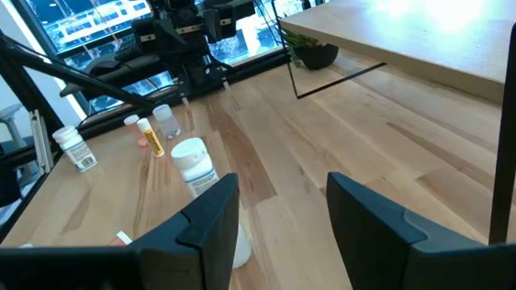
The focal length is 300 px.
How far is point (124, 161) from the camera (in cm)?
55.1
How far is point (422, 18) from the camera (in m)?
0.283
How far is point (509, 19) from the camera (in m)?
0.220
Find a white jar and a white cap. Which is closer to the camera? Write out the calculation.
White jar: pixel (66, 137), depth ≈ 54.2 cm
White cap: pixel (189, 151), depth ≈ 33.6 cm
Compare the depths: 33.6 < 54.2
Closer: white cap
